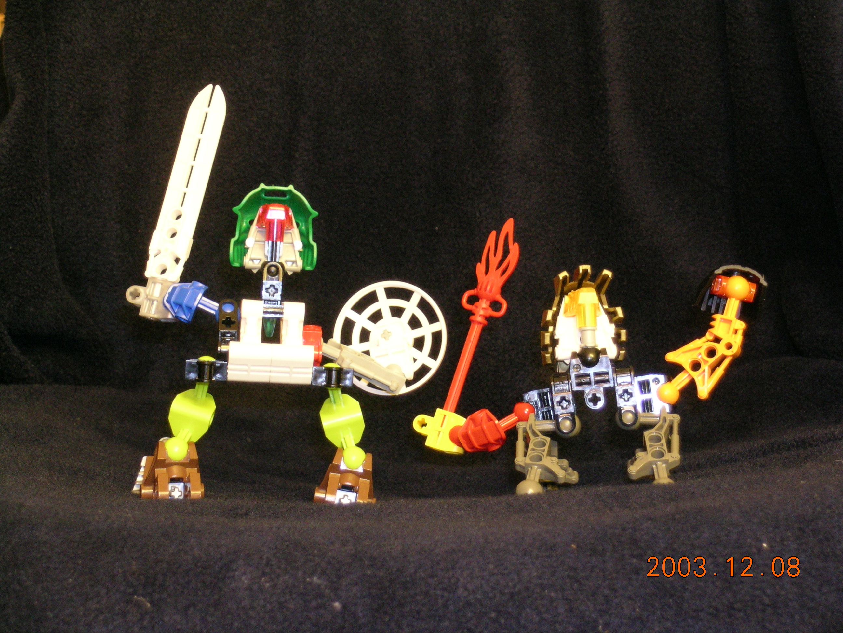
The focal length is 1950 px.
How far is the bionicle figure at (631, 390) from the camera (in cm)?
78.5
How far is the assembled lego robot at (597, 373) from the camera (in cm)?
78.5
